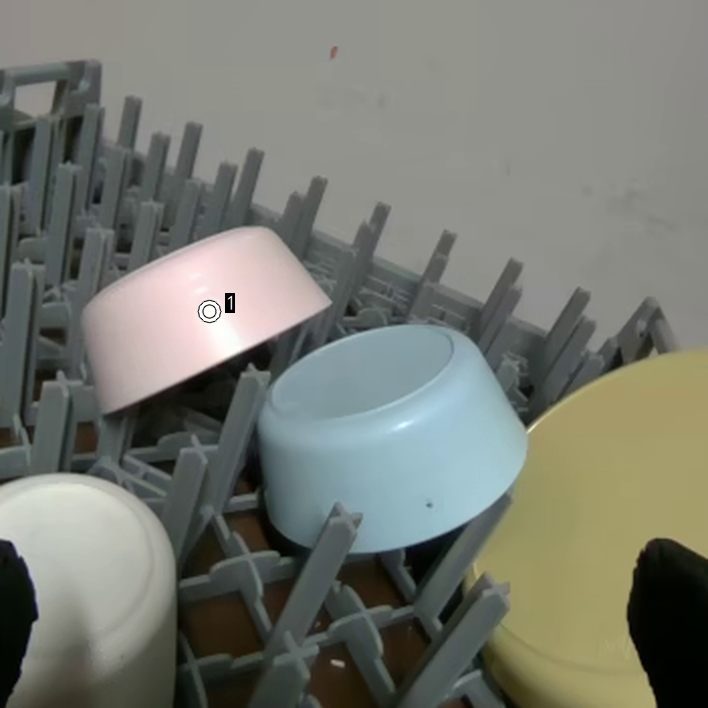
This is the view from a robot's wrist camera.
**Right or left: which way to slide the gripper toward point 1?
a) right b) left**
b

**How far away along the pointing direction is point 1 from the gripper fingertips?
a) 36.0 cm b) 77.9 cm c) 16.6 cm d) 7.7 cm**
c

